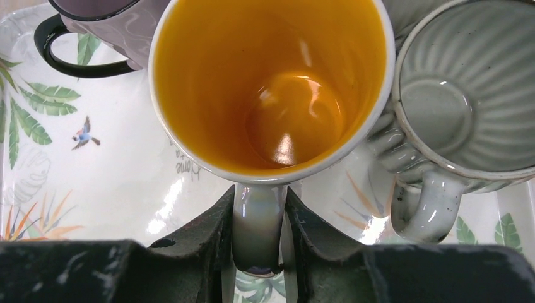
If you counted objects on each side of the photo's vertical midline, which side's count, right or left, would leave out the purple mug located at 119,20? right
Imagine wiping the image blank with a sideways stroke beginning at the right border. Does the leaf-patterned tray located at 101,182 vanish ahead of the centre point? no
